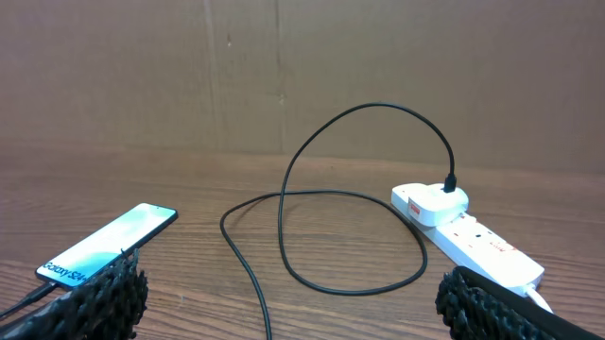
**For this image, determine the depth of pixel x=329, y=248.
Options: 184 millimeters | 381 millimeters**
381 millimeters

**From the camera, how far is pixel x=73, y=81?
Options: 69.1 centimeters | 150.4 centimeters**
69.1 centimeters

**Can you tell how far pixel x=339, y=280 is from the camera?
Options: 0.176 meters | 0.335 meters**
0.335 meters

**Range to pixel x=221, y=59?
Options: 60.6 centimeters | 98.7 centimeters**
60.6 centimeters

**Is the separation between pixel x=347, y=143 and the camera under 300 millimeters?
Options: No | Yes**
No

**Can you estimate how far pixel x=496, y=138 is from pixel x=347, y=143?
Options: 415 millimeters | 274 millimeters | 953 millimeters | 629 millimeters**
274 millimeters

